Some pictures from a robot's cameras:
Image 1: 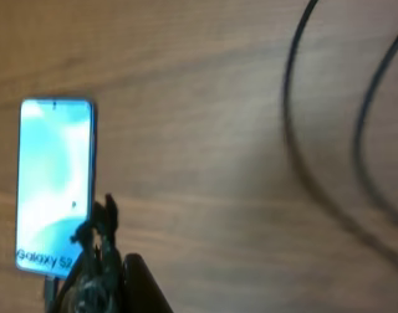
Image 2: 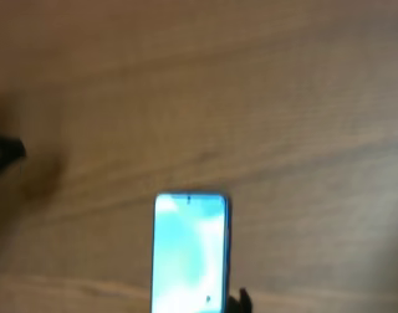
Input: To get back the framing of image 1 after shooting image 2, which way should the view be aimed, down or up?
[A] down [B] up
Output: [A] down
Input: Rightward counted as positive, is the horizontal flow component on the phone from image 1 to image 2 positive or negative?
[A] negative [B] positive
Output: [B] positive
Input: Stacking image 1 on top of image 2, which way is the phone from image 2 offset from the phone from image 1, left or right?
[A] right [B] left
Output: [A] right
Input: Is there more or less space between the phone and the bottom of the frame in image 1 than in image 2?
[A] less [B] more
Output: [B] more
